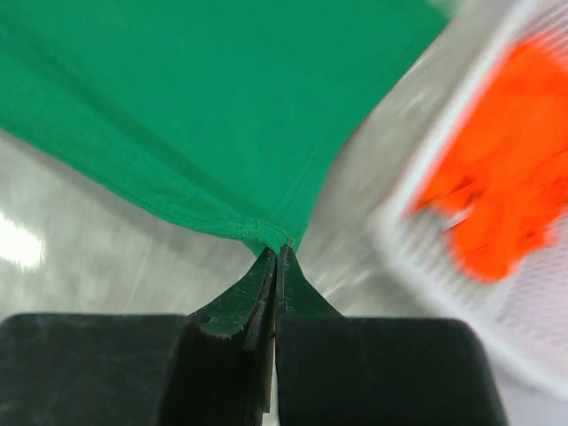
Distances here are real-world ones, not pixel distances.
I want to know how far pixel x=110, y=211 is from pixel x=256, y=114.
Around 14.7 cm.
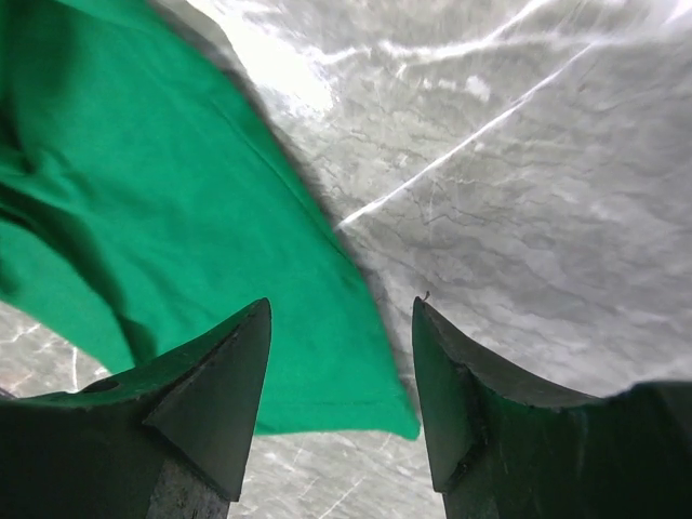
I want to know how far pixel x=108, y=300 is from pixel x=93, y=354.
Around 5.3 cm.
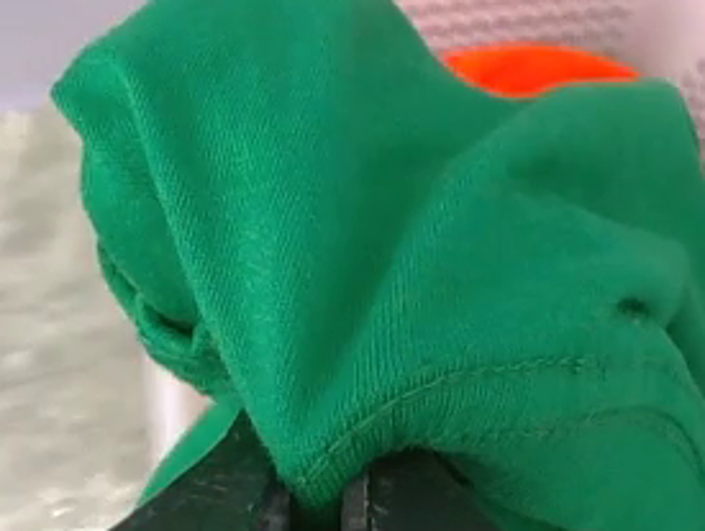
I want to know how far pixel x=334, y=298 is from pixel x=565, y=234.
Around 3.6 cm.
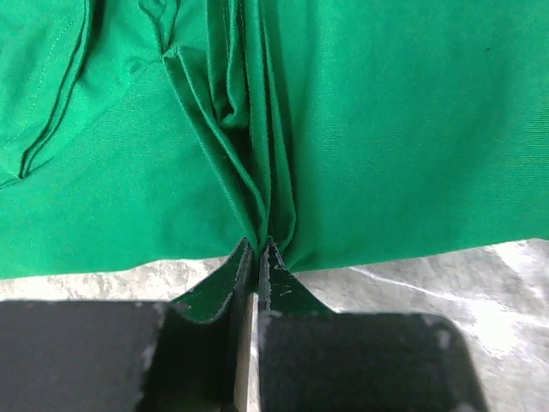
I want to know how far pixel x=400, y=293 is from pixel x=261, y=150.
Around 9.9 cm.
